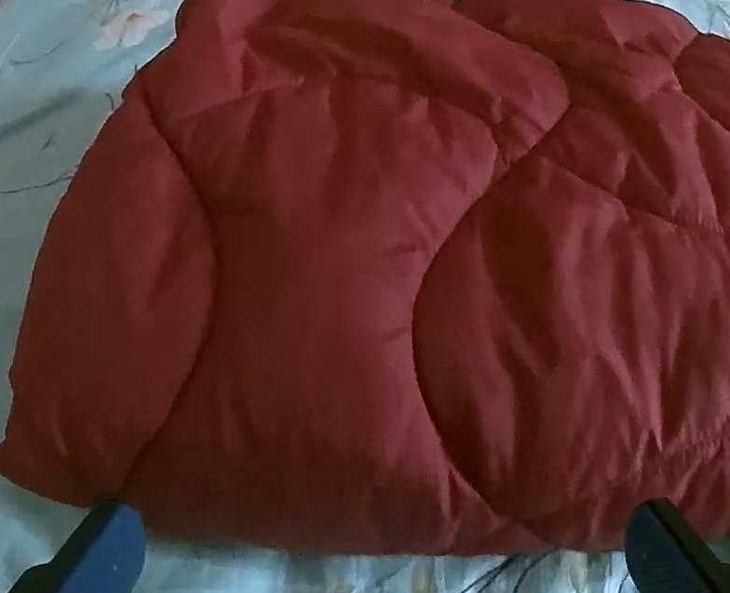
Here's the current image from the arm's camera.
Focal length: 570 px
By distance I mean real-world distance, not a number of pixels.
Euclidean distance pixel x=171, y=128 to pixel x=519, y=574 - 22 centimeters
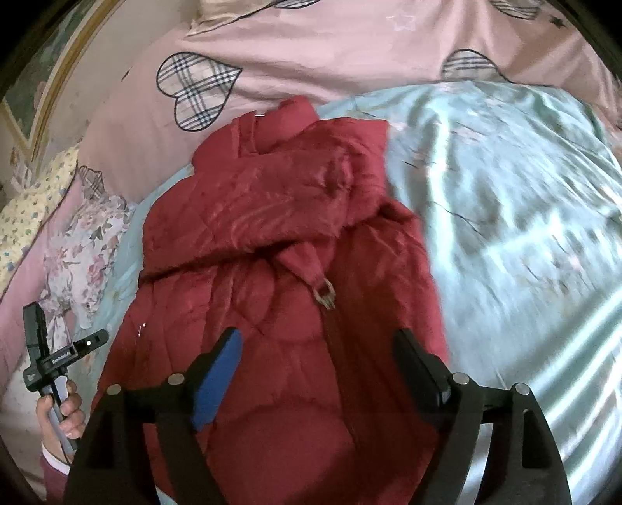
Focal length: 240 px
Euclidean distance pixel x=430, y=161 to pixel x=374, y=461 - 32 centimeters
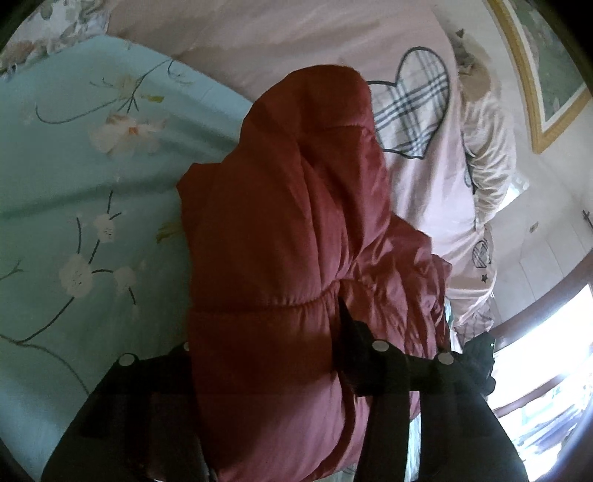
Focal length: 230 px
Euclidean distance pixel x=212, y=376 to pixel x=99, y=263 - 12 centimeters
